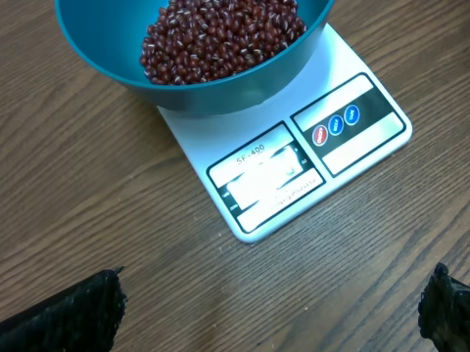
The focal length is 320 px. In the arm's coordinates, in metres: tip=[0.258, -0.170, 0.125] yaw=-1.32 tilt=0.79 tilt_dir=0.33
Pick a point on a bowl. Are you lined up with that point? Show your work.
Bowl: at (217, 93)
Spot straight below the gripper: (292, 288)
Gap right in the image ~ -0.034 m
Gap up in the image ~ 0.096 m
Image right, in the arm's axes = (cos(yaw), sin(yaw)) = (cos(-1.32), sin(-1.32)) = (0.248, -0.969)
Image up, in the arm's axes = (-sin(yaw), cos(yaw)) = (0.969, 0.248)
Move = gap right * image right + gap up * image up = -0.034 * (0.248, -0.969) + 0.096 * (0.969, 0.248) = (0.085, 0.057) m
Target = tip + move = (0.258, -0.170) + (0.085, 0.057) = (0.343, -0.113) m
Length of the move = sqrt(0.085**2 + 0.057**2) = 0.102 m
Lined up (within 0.02 m)? 0.102 >= 0.02, so no
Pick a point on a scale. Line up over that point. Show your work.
Scale: at (305, 155)
Spot straight below the gripper: (292, 288)
Gap right in the image ~ 0.011 m
Gap up in the image ~ 0.091 m
Image right, in the arm's axes = (cos(yaw), sin(yaw)) = (cos(-1.32), sin(-1.32)) = (0.248, -0.969)
Image up, in the arm's axes = (-sin(yaw), cos(yaw)) = (0.969, 0.248)
Move = gap right * image right + gap up * image up = 0.011 * (0.248, -0.969) + 0.091 * (0.969, 0.248) = (0.091, 0.012) m
Target = tip + move = (0.258, -0.170) + (0.091, 0.012) = (0.349, -0.158) m
Length of the move = sqrt(0.091**2 + 0.012**2) = 0.092 m
Already lined up (within 0.02 m)? 0.092 >= 0.02, so no
